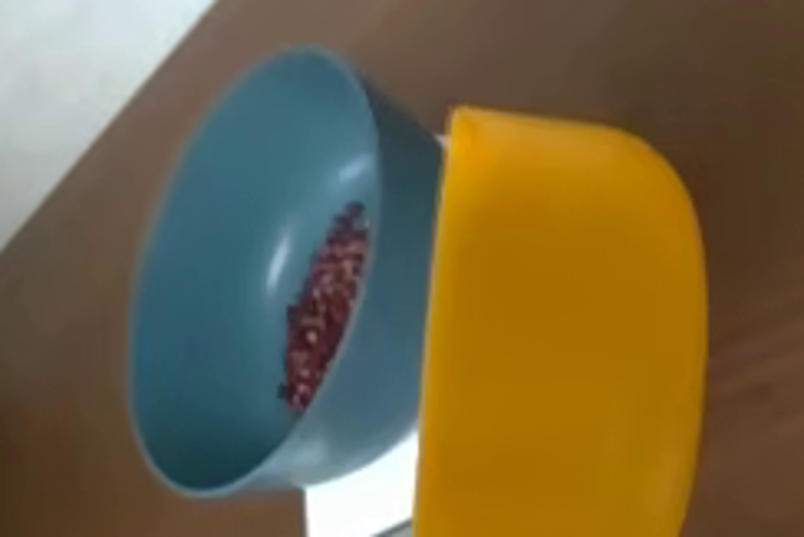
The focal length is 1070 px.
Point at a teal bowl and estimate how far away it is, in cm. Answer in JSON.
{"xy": [308, 149], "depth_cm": 44.2}
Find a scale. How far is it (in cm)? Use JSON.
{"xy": [360, 532], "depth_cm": 42.9}
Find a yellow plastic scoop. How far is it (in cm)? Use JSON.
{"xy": [565, 446], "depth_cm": 10.1}
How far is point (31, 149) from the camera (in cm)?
84.6
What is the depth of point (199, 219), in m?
0.46
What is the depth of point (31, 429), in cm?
79.2
